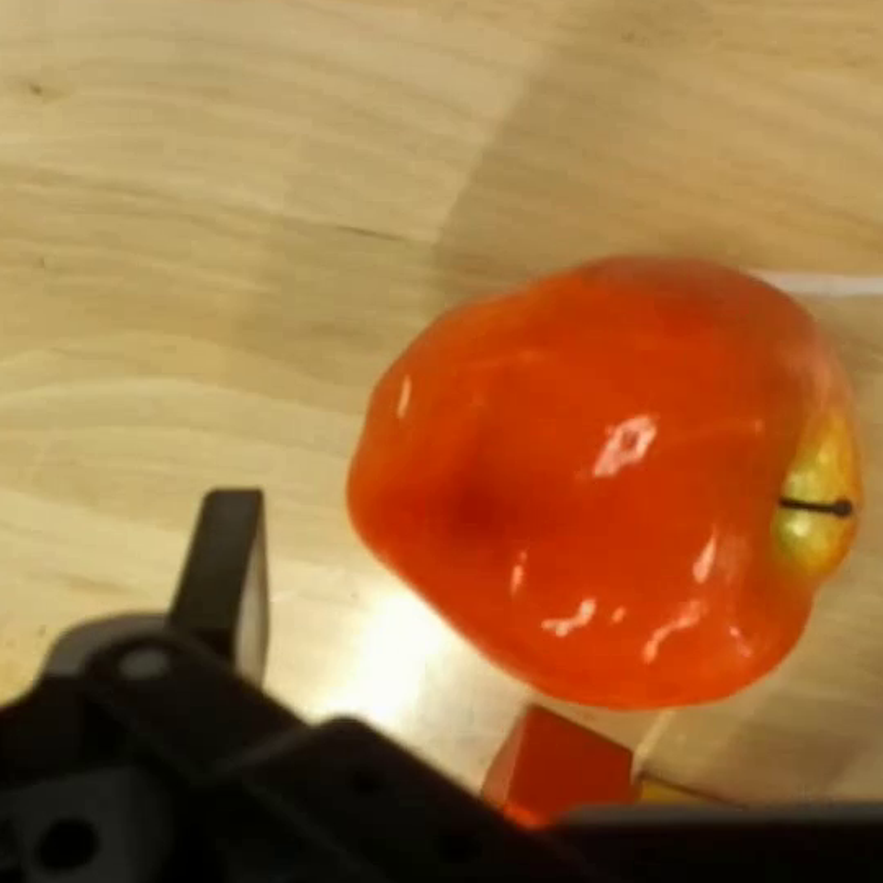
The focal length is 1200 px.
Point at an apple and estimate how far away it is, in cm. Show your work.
Position in the image: (605, 483)
Opposite edges: (432, 609), (850, 403)
Apparent size = √((850 − 432)² + (609 − 403)²) = 466 px
Physical size ≈ 7.3 cm
Depth = focal length × physical size ÷ apparent size = 1200 × 7.3 ÷ 466 = 18.8 cm
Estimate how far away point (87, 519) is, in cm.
30.0
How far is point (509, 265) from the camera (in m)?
0.24
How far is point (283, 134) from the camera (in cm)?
23.6
